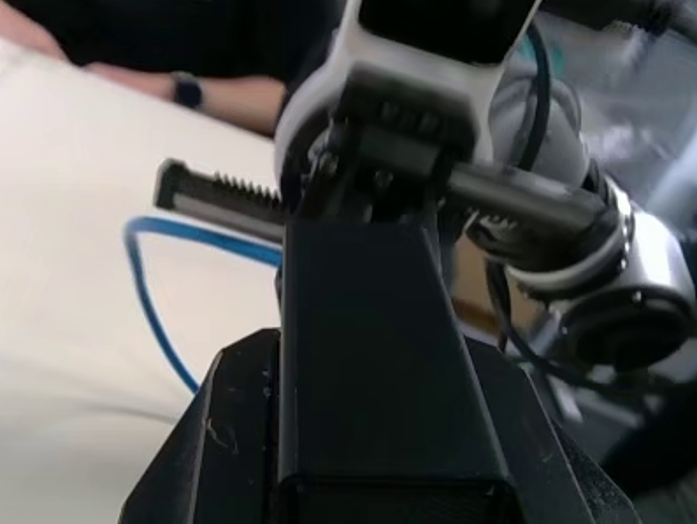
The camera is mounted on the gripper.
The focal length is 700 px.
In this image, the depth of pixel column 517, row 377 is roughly 79 millimeters.
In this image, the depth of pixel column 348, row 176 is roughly 169 millimeters.
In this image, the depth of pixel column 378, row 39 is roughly 162 millimeters.
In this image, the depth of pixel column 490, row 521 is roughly 60 millimeters.
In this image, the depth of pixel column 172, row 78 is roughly 845 millimeters.
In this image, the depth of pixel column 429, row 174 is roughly 169 millimeters.
